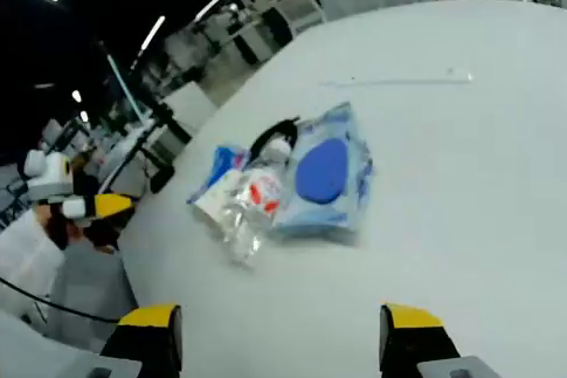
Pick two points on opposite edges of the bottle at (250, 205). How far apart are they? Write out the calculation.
Real size ≈ 18.1 cm
Endpoints: (229, 254), (282, 138)
Size in pixels = √((282 - 229)² + (254 - 138)²) = 128 px
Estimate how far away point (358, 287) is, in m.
0.208
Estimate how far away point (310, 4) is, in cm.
202.2
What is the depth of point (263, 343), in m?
0.222
